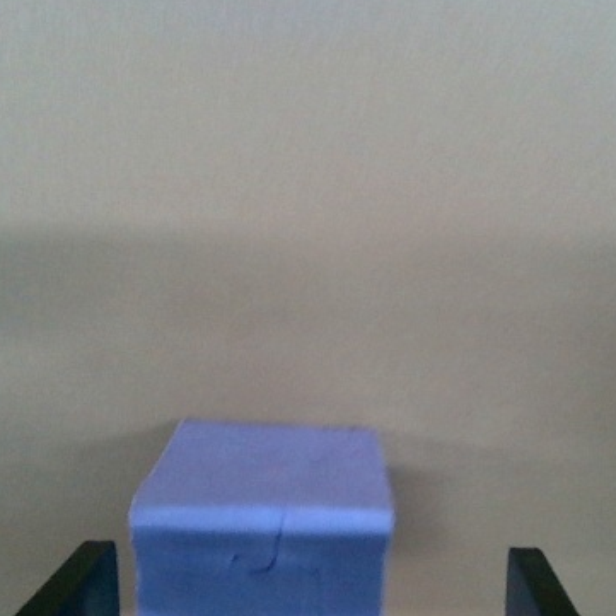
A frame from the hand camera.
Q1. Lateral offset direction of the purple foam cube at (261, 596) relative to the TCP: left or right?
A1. left

